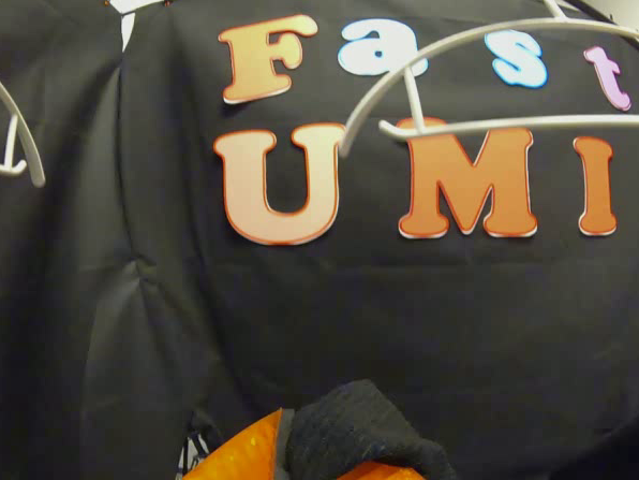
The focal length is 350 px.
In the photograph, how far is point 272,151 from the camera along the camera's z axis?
807 mm

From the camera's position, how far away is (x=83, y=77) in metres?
0.66

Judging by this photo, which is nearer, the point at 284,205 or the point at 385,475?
the point at 385,475

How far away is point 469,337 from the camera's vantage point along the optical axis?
29.44 inches

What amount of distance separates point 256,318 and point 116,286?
0.37 meters

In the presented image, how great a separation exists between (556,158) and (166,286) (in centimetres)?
110.2

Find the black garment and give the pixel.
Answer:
[356,424]

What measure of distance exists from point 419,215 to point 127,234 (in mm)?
750

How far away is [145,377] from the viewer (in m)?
0.74

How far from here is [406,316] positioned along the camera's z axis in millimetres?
768

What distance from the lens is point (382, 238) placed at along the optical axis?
0.77m

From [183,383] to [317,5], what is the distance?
4.259 feet

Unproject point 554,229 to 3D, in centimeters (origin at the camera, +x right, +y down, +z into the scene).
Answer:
(59.1, -3.6, 71.3)

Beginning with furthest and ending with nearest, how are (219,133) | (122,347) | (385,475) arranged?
(219,133), (122,347), (385,475)

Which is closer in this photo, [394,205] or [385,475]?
[385,475]

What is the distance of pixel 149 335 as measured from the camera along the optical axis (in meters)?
0.79

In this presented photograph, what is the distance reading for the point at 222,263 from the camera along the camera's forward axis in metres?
0.85

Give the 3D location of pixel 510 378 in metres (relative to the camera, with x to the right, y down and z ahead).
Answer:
(0.511, 0.404, 0.733)
